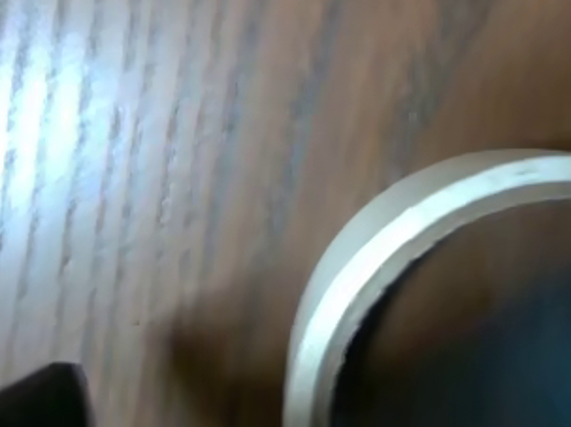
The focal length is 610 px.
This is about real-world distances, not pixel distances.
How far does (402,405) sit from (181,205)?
0.190 ft

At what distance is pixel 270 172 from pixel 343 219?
0.054 ft

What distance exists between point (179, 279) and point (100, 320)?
1.7cm

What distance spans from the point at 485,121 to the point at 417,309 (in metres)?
0.039

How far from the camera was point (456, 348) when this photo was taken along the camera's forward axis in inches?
4.69

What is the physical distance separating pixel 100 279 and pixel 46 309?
1.1cm

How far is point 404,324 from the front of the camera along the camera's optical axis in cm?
11.8

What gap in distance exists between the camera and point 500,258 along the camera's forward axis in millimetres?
117

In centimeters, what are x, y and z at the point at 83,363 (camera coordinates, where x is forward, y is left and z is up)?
(12.1, 3.7, -2.8)

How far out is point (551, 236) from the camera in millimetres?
116

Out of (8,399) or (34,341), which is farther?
(34,341)

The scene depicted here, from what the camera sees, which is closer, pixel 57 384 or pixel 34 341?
pixel 57 384

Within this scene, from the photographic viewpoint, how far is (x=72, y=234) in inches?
4.62

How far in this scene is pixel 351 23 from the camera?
0.363ft

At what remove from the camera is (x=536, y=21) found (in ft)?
0.360

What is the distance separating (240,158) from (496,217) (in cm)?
5.0

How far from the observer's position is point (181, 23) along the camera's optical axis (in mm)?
111

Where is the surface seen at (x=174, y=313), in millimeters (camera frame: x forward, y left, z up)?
(119, 20, -19)

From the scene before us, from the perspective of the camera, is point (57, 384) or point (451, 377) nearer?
point (57, 384)

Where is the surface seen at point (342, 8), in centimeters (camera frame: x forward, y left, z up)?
(11.0, -1.0, 3.8)

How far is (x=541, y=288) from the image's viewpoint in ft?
0.385
